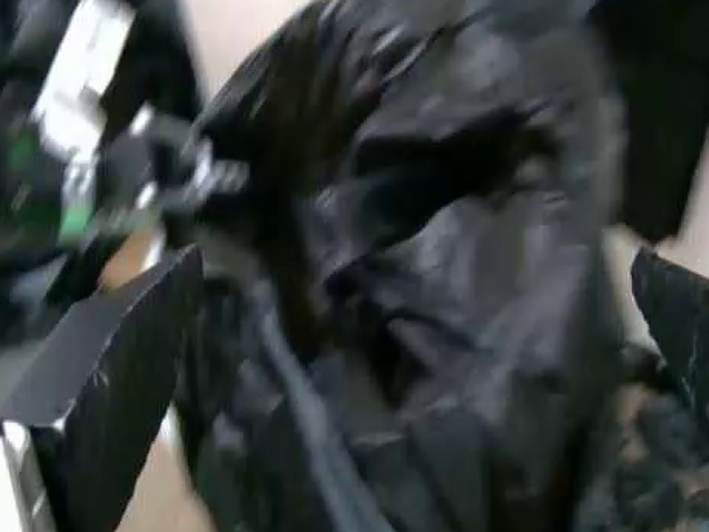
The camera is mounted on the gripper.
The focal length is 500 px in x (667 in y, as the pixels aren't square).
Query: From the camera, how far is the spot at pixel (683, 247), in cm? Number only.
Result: 50.0
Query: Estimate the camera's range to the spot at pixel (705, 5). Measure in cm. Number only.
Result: 33.7
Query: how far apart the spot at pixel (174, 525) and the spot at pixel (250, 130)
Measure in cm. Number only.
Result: 41.6
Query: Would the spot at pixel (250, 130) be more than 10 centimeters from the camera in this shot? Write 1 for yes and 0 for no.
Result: 1
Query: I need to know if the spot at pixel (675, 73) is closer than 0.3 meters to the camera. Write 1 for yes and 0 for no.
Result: 0
